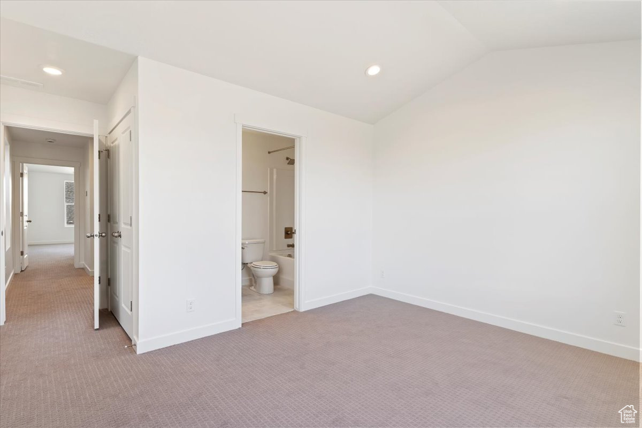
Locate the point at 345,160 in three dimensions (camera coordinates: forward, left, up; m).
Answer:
(4.30, -0.33, 0.72)

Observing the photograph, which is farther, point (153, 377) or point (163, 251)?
point (163, 251)

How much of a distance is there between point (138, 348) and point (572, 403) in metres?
3.14

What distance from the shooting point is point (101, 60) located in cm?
269

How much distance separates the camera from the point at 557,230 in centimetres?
301

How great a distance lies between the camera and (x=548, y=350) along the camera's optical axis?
2789mm

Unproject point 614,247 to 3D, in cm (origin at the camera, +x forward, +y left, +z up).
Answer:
(272, -249, -29)

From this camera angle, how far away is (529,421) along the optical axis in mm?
1828

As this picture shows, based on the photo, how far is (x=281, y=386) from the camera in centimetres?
219

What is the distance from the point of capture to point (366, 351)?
9.00 feet

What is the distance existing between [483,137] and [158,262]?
11.4ft

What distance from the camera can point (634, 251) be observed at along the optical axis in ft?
8.64

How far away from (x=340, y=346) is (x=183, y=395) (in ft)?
4.29

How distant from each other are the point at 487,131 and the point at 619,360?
7.69 ft

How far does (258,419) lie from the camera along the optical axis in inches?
72.3

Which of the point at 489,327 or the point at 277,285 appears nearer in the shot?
the point at 489,327

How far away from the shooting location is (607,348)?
8.97 feet

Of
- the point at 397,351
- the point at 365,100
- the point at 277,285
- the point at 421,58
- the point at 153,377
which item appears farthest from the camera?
the point at 277,285

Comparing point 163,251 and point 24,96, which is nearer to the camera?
point 163,251

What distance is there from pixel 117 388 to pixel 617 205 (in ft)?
13.4

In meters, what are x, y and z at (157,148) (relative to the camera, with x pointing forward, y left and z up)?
(2.72, 1.38, 0.55)

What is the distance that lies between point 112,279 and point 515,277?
175 inches

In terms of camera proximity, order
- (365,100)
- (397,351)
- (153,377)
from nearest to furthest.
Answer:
(153,377) → (397,351) → (365,100)
